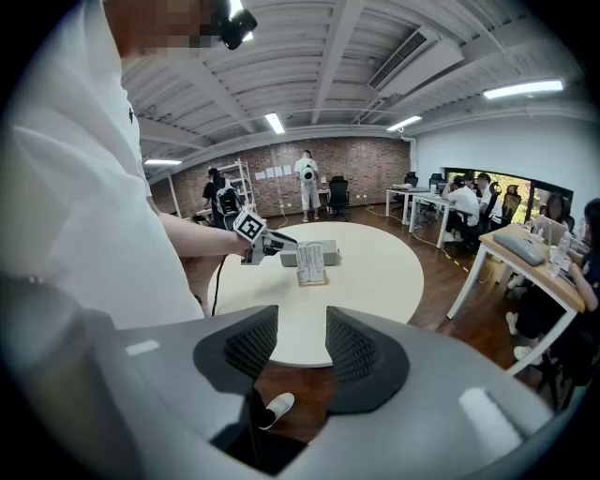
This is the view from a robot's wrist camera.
Point (199, 159) — depth?
Answer: 3.75 meters
Point (335, 328) — depth?
Answer: 0.09 meters
Point (197, 199) — depth?
Answer: 4.30 meters
Point (257, 313) — depth?
Answer: 0.09 meters
Point (225, 134) — depth?
Answer: 3.36 meters
